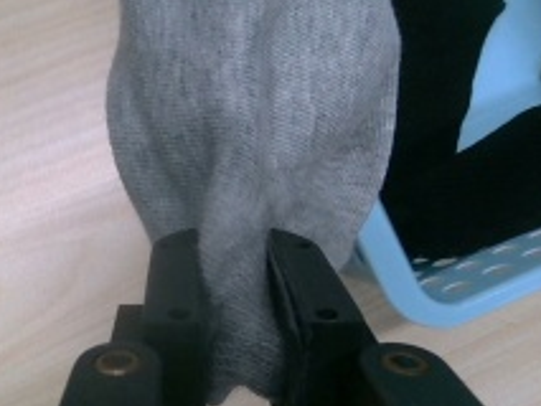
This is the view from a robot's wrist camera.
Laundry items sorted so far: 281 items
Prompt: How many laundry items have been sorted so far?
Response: So far, 281 items have been sorted.

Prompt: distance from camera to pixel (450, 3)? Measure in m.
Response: 0.261 metres

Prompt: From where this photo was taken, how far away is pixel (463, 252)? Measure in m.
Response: 0.221 metres

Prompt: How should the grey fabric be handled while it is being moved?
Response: Keep a firm but gentle grip on it and lift it clear so that it doesn't snag on anything.

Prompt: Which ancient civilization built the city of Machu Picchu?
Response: Machu Picchu was built by the Inca.

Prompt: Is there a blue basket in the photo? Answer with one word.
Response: Yes

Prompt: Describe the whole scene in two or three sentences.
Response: A black gripper is pinching a piece of grey knitted fabric that looks like a sock, above a pale wood-grain surface. To the right is a light blue plastic basket with holes in it, and black fabric is lying in it.

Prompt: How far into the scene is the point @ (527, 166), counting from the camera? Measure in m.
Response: 0.254 metres

